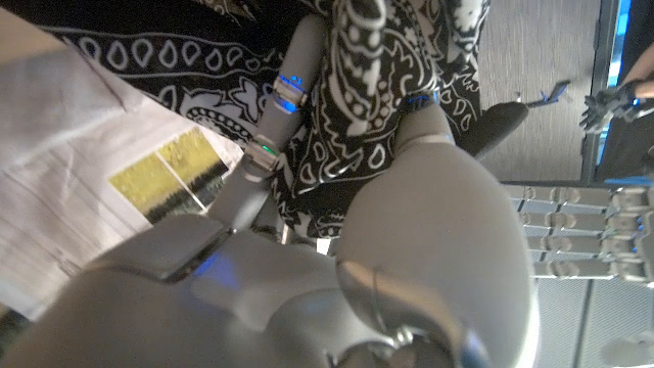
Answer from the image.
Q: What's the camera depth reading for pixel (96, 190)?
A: 13.7 in
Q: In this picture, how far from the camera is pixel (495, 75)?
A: 60.2 in
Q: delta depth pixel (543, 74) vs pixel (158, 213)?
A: 39.4 in
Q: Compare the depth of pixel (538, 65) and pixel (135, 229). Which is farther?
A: pixel (538, 65)
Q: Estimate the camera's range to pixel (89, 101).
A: 13.1 in
